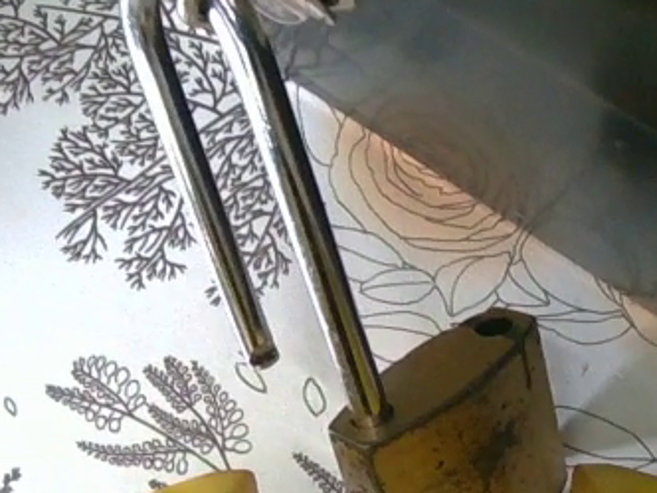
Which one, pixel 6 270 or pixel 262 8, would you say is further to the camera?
pixel 6 270

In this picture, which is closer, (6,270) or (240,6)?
(240,6)

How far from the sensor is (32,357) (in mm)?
129

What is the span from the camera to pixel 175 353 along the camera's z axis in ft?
0.407

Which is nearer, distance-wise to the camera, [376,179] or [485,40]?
[485,40]

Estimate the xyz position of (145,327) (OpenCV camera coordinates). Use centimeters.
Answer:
(-2.9, 1.3, 12.6)

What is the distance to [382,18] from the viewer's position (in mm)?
78

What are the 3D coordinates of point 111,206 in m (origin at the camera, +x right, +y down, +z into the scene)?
(-0.035, -0.007, 0.131)

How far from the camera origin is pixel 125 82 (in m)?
0.134

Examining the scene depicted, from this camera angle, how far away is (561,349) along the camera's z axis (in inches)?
4.40

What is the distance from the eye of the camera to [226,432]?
0.120m

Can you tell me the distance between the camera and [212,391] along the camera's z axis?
122mm

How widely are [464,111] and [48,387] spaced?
0.266ft

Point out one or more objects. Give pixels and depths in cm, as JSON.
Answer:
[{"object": "padlock", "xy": [458, 460], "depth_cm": 8.7}]

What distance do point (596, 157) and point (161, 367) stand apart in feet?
0.255

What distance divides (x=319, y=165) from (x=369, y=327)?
1.07 inches

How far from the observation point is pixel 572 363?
4.37 inches

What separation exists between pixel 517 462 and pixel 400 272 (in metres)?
0.036
